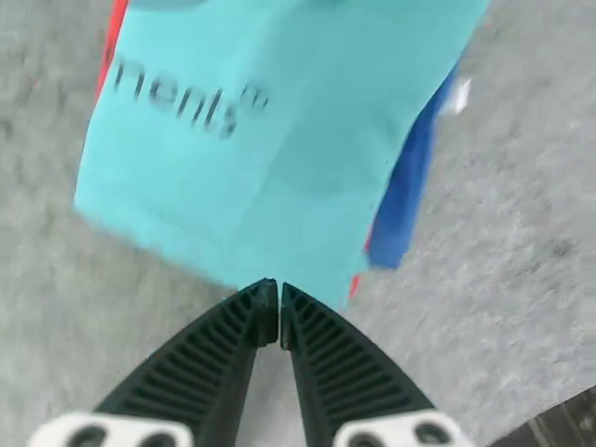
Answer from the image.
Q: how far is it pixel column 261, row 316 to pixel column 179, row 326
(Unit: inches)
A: about 6.4 inches
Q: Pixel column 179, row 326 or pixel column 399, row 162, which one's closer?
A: pixel column 399, row 162
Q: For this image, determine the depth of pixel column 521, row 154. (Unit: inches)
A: about 9.7 inches
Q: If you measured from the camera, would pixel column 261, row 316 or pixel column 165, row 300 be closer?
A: pixel column 261, row 316
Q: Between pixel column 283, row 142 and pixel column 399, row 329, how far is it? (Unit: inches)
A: about 6.1 inches
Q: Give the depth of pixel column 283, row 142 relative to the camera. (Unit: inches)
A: about 6.8 inches
